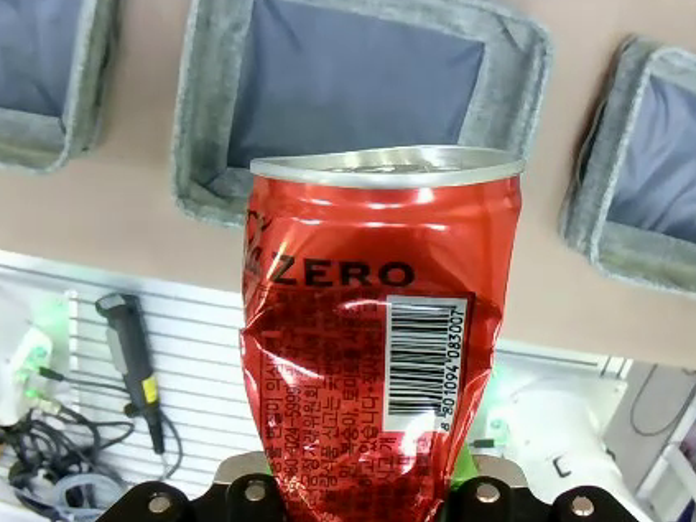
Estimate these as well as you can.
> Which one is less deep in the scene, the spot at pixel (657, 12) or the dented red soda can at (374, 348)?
The dented red soda can at (374, 348)
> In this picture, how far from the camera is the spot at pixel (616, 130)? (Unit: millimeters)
494 mm
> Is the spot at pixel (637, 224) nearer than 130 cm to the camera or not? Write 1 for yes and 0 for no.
1
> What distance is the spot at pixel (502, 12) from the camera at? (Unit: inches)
16.8 in
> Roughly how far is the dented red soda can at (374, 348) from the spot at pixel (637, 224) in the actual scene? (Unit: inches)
22.7 in
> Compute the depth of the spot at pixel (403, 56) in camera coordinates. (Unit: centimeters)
50.8 cm
